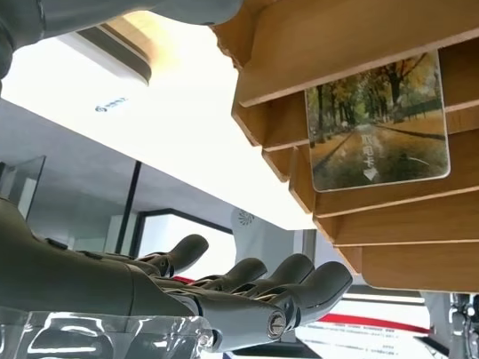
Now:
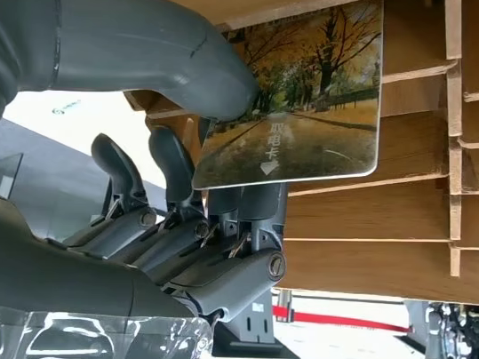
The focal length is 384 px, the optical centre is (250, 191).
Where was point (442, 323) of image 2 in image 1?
[465, 324]
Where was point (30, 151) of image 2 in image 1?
[53, 153]
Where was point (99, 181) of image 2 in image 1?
[121, 183]
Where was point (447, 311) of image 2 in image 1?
[471, 312]
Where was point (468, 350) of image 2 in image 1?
out of view
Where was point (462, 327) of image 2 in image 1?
out of view
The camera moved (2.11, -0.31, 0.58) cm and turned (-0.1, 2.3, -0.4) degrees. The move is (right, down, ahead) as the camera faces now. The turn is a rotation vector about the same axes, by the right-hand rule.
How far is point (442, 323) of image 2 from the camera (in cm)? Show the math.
Match in image 1: (465, 324)
Lens distortion: small
Without the rotation = (465, 324) rotated by (0.1, -2.3, 0.4) degrees = (444, 322)
Disparity in x = 444 - 442 = 2 px, too small to triangulate
Depth ~ 189.0 cm
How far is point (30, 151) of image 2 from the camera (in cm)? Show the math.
Match in image 1: (53, 153)
Lens distortion: small
Without the rotation = (53, 153) rotated by (0.1, -2.3, 0.4) degrees = (33, 150)
Disparity in x = 33 - 30 = 3 px, too small to triangulate
Depth ~ 258.6 cm
